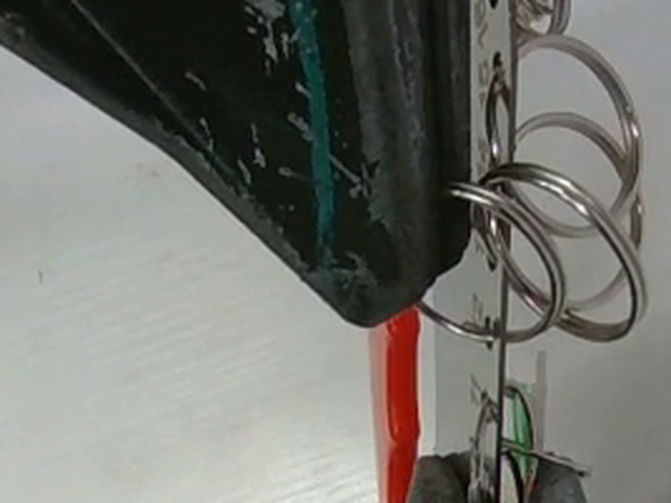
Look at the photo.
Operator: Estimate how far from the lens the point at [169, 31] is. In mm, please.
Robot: 98 mm.
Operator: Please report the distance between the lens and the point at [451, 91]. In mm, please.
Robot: 95 mm.
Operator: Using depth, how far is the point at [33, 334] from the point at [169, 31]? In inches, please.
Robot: 8.4 in.
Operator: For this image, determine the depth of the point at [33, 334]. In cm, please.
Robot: 29.6 cm.
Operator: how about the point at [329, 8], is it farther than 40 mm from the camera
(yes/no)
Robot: Yes.
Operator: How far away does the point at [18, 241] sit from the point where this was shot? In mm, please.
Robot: 311 mm.
